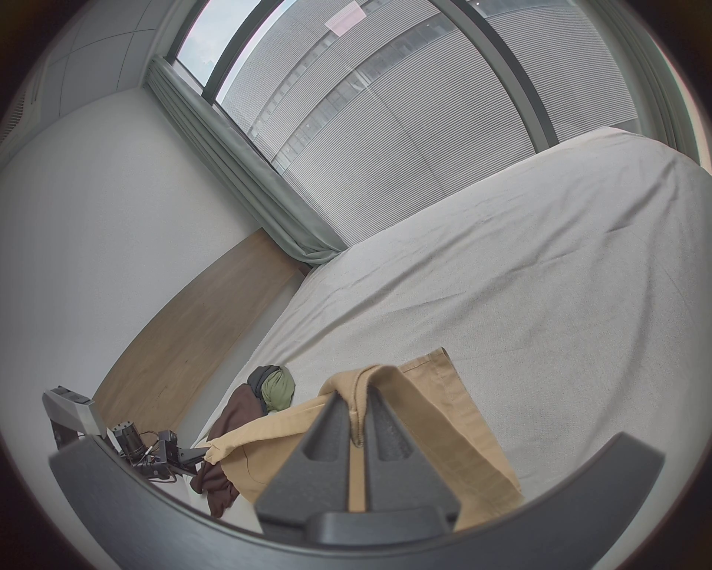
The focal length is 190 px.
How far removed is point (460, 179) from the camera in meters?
0.831

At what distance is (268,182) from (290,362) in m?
1.023

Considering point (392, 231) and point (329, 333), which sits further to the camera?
point (392, 231)

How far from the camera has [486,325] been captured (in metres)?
0.260

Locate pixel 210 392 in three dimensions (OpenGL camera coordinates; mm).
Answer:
(-691, -507, -705)

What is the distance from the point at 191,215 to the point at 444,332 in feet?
4.578

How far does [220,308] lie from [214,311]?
0.034 metres

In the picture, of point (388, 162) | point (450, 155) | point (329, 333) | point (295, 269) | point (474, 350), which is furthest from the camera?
point (295, 269)

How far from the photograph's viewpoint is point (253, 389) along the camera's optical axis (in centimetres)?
49.0

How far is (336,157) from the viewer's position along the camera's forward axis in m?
0.962

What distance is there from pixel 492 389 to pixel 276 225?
128.7 centimetres

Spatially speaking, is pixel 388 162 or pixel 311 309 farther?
pixel 388 162

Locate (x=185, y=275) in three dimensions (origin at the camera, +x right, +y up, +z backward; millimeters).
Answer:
(-898, 55, -811)

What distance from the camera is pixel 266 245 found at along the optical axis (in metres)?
1.208

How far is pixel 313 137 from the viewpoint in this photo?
3.011ft

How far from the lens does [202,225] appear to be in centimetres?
95.1

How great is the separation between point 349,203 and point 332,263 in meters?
0.383

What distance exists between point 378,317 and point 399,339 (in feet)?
0.353

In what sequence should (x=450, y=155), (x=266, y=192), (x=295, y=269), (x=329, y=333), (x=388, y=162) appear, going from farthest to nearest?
(x=295, y=269) → (x=266, y=192) → (x=388, y=162) → (x=450, y=155) → (x=329, y=333)

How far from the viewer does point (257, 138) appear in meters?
0.995

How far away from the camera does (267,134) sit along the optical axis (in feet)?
3.171

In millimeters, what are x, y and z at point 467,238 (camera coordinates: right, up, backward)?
(297, 125, -458)
